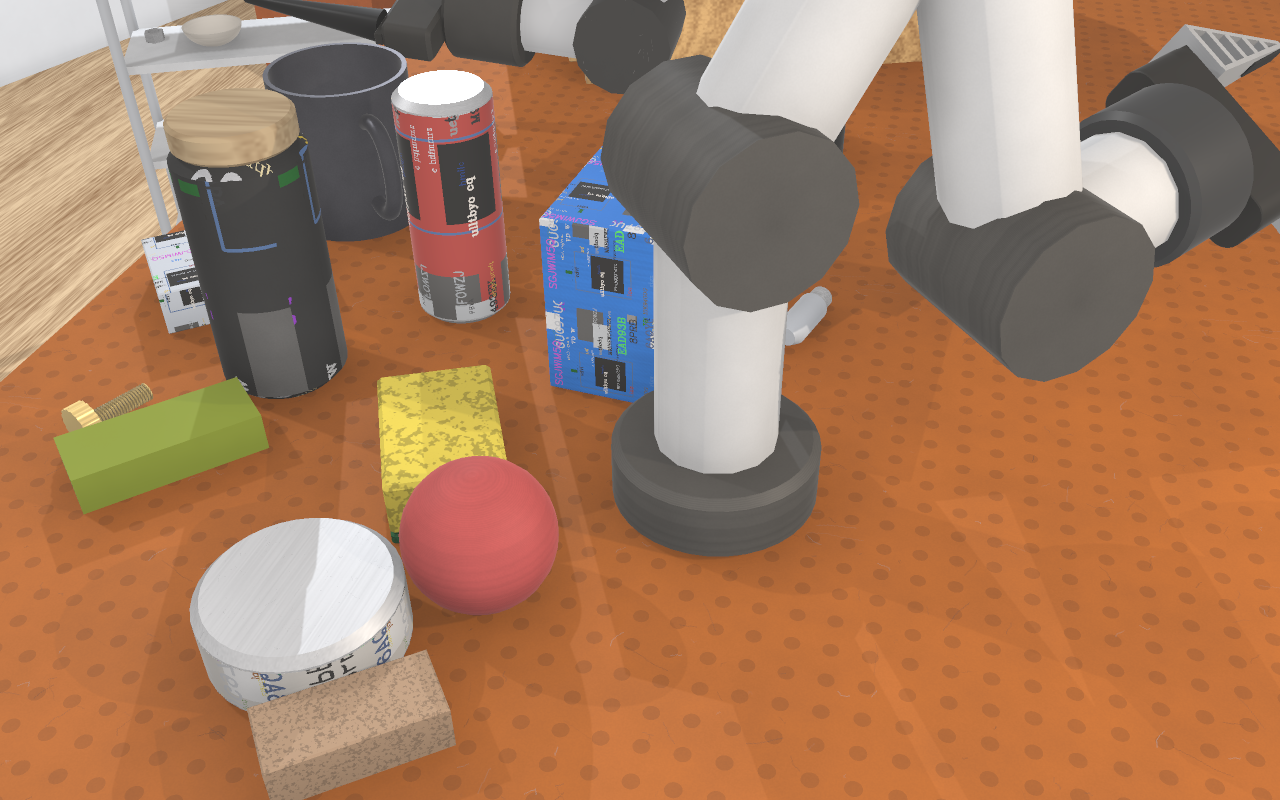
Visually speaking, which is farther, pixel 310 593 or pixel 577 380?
pixel 577 380

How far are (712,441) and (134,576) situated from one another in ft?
0.867

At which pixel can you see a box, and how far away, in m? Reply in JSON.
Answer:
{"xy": [351, 727], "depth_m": 0.446}

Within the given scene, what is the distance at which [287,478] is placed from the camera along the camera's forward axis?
592mm

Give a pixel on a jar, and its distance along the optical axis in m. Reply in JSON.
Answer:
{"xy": [257, 239], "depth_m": 0.580}

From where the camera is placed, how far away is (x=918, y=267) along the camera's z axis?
510mm

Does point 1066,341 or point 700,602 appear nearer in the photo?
point 1066,341

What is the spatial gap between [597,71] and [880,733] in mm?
494

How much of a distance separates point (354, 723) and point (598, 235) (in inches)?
10.03

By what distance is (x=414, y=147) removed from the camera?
632 mm

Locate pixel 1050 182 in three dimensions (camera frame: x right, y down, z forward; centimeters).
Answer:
(15.8, -8.4, 46.5)

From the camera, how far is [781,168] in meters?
0.439

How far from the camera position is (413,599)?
527 mm

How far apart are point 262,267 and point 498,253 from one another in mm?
141

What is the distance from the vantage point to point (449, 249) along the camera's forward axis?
665mm

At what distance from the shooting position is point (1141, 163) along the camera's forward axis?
1.660ft

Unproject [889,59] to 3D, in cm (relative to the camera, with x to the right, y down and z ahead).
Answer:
(20.6, -28.1, 100.0)

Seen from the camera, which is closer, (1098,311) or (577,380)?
(1098,311)

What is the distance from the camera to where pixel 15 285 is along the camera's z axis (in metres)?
2.158
